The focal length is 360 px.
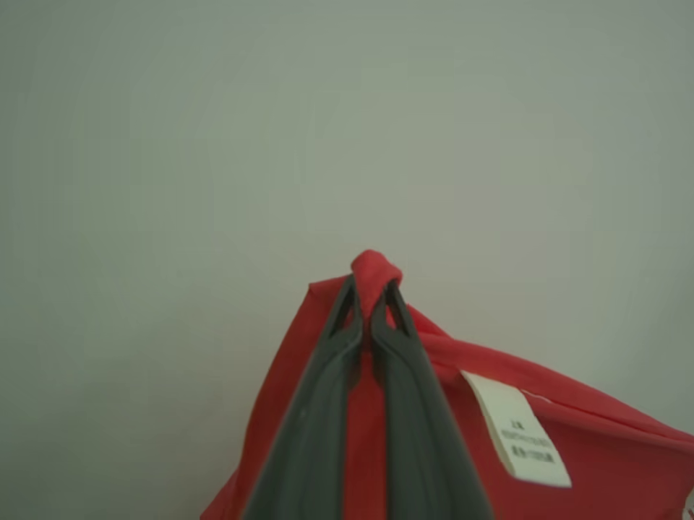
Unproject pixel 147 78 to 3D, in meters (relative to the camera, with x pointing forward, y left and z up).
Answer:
(0.191, 0.109, 0.099)

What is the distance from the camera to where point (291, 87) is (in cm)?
22.5

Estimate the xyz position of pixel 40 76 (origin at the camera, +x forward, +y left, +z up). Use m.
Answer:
(0.173, 0.155, 0.093)

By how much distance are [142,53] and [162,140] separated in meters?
0.046

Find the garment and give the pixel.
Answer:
(593, 461)

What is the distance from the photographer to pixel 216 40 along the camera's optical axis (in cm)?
19.7

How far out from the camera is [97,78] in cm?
18.3

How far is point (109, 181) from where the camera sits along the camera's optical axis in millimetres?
199

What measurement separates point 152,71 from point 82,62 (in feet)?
0.108

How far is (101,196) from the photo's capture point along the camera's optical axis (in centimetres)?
20.0

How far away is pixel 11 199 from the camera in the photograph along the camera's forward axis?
185 millimetres

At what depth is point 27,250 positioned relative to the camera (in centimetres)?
19.5

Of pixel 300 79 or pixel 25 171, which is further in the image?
pixel 300 79

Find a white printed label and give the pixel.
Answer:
[520,427]

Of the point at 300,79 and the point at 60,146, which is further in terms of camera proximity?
the point at 300,79

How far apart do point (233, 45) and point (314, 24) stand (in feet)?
0.167

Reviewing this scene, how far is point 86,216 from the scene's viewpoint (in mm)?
200

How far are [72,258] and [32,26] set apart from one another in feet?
0.396
